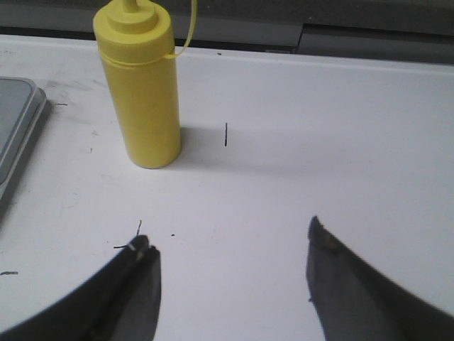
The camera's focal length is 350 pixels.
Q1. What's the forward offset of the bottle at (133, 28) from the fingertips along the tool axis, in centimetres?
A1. Looks like 18.1 centimetres.

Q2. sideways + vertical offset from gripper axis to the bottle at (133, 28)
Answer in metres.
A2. Move 0.073 metres left and 0.072 metres up.

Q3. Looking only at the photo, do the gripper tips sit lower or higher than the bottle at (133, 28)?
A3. In the photo, the gripper tips appear lower than the bottle at (133, 28).

